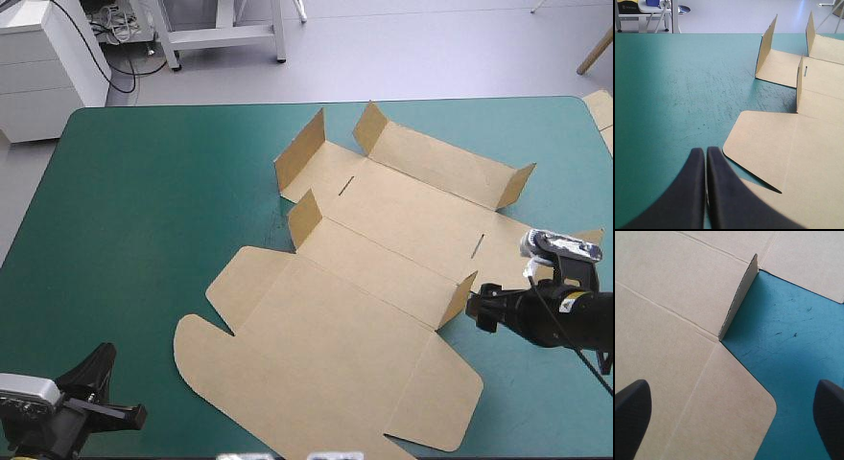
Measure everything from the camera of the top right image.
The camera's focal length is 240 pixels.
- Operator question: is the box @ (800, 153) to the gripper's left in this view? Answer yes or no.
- no
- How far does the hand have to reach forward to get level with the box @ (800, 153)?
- 21.7 centimetres
